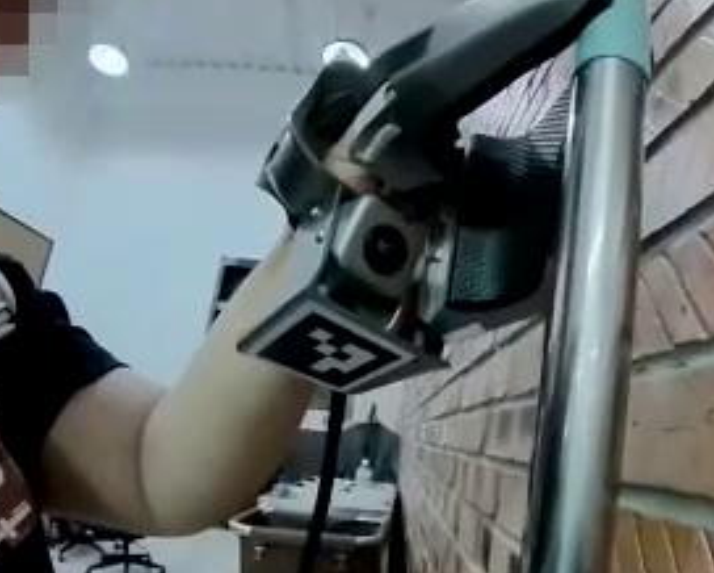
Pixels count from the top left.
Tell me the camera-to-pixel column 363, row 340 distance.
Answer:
Around 160 millimeters.
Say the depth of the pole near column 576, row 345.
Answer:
Approximately 89 millimeters.
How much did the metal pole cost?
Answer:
Can't tell from the photo.
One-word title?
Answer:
Gripper
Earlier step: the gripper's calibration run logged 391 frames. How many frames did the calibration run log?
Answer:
391 frames
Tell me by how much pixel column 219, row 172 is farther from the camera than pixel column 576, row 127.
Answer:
Looks like 5197 millimeters.
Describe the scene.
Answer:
A person in a dark short-sleeved top holds up a hand-held device with a small camera and a black-and-white marker. A shiny metal pole stands on the right beside a brick wall. Behind them is a pale room with round ceiling lights.
